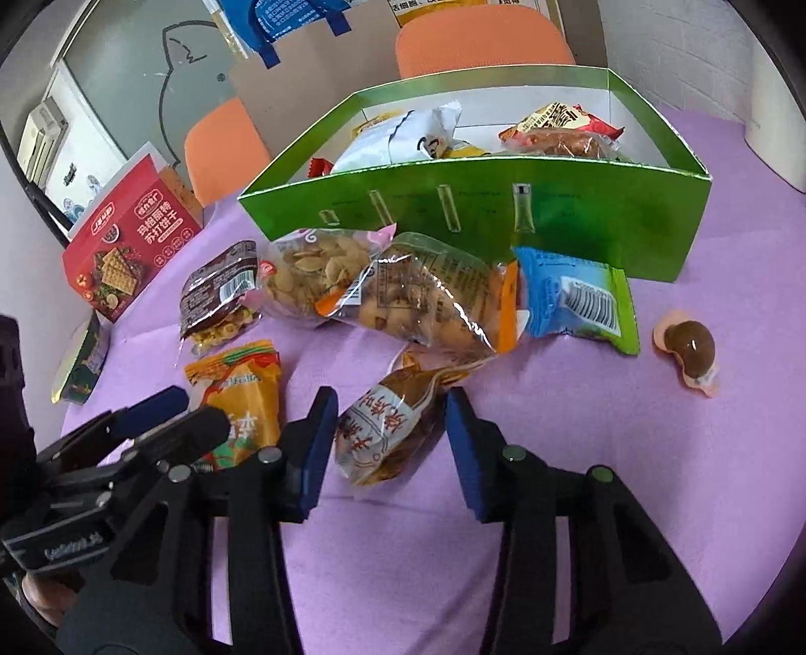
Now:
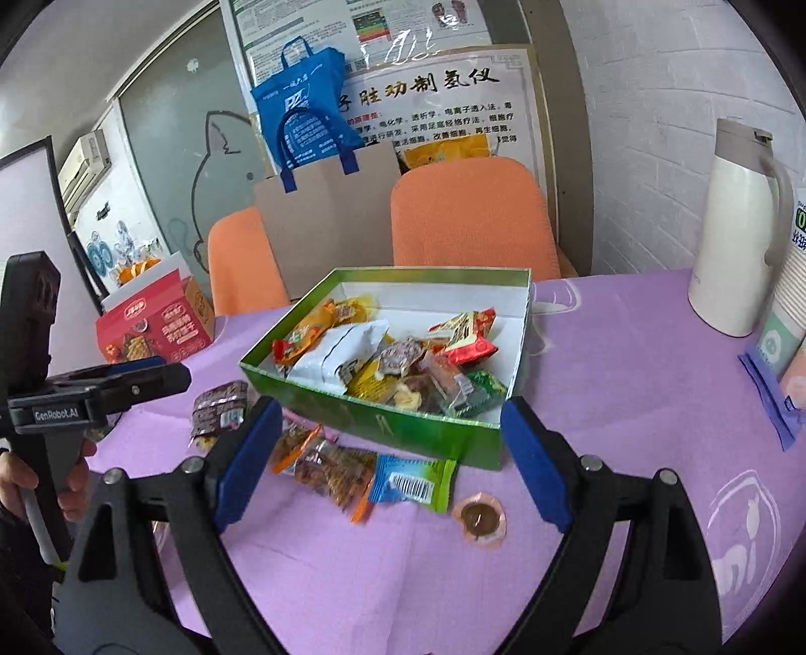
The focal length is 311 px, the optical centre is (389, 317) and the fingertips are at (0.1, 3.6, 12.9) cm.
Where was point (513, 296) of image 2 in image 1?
[596, 98]
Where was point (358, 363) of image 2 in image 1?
[440, 145]
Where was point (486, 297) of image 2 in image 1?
[563, 99]
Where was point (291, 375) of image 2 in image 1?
[337, 170]
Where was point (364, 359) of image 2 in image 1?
[444, 143]
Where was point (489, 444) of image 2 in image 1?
[687, 220]
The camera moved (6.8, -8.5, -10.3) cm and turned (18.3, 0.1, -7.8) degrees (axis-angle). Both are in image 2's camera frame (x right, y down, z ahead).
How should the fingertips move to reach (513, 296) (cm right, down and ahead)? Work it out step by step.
In image 1: (596, 98)
Lens distortion: too large to triangulate
Depth ~ 34.5 cm
Right of the camera ~ 14.7 cm
Down from the camera ~ -2.5 cm
Offset = (right, down, depth) - fingertips = (14.7, -2.5, 34.5) - (0.1, 3.6, 12.9) = (14.6, -6.1, 21.6) cm
Is that point where the fingertips would close? no
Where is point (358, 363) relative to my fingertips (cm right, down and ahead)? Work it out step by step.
In image 1: (440, 145)
Lens distortion: too large to triangulate
Depth ~ 29.0 cm
Right of the camera = (x - centre x) * depth / focal length = (358 - 389) * 29.0 / 311 = -2.9 cm
Down from the camera = (y - centre y) * depth / focal length = (363 - 317) * 29.0 / 311 = 4.3 cm
Offset = (right, down, depth) - fingertips = (-2.9, 4.3, 29.0) - (0.1, 3.6, 12.9) = (-3.0, 0.7, 16.1) cm
Is that point where the fingertips would close? no
